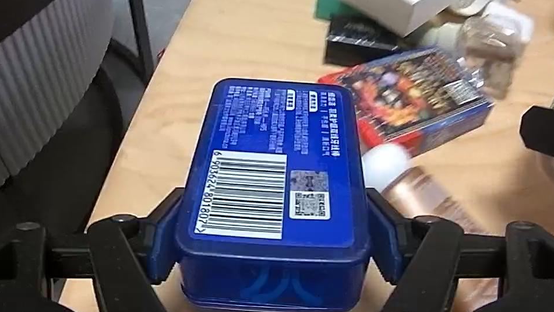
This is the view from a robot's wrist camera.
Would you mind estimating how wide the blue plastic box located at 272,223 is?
5.4 centimetres.

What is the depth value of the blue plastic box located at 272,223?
11.8 centimetres.

